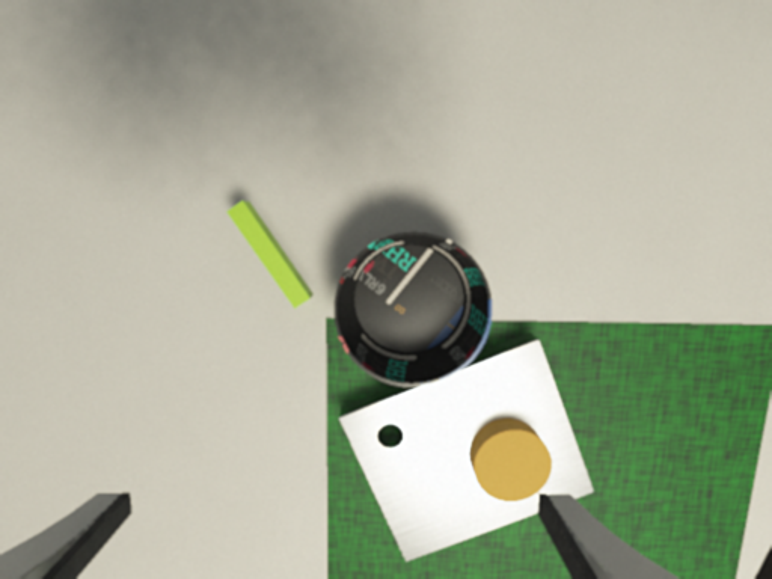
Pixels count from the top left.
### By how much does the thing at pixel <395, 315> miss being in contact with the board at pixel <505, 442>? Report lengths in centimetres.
1 centimeter

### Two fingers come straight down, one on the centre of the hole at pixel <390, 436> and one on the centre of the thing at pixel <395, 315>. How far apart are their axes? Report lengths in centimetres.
8 centimeters

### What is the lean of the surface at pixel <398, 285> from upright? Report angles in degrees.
90°

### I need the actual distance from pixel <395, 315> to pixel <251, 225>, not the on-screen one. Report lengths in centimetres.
10 centimeters

